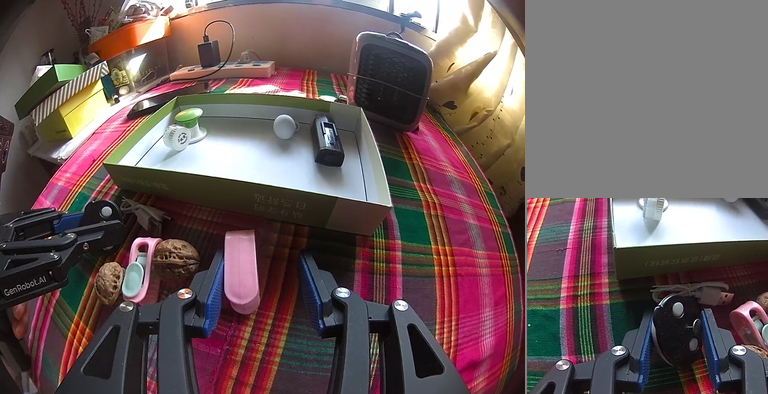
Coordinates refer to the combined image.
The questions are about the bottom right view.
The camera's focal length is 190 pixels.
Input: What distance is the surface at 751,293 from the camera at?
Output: 14.7 centimeters.
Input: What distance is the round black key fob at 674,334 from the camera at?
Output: 10.2 centimeters.
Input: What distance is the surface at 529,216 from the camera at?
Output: 17.3 centimeters.
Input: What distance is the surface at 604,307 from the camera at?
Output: 13.4 centimeters.
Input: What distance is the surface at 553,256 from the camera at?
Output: 15.1 centimeters.
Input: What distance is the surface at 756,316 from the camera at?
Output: 11.8 centimeters.
